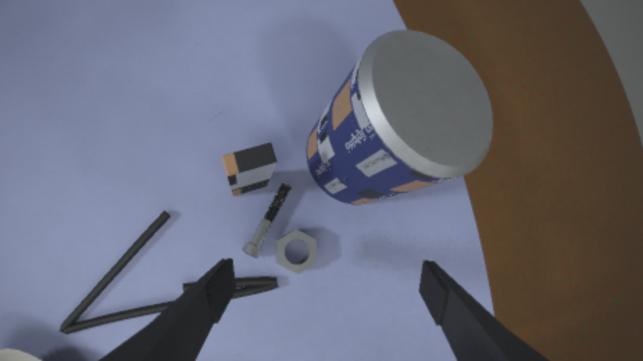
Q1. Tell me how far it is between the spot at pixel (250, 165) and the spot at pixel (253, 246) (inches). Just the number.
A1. 2.7

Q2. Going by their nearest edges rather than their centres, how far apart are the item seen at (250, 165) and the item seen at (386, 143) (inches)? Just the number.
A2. 1.2

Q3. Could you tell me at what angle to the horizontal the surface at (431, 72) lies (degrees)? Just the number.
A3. 0

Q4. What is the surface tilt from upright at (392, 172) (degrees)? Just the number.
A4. 0

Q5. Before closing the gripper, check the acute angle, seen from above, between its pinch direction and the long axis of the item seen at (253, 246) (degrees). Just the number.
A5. 63

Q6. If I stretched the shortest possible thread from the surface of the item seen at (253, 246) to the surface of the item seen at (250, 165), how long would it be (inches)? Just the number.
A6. 0.3

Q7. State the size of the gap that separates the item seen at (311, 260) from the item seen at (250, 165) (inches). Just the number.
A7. 1.4

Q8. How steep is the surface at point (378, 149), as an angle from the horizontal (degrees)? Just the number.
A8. 89

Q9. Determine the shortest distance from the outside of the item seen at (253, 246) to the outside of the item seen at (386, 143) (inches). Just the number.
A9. 0.7

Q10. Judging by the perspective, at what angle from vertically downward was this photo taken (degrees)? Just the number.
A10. 18

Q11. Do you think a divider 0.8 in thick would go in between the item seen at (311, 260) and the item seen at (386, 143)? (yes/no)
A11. Yes

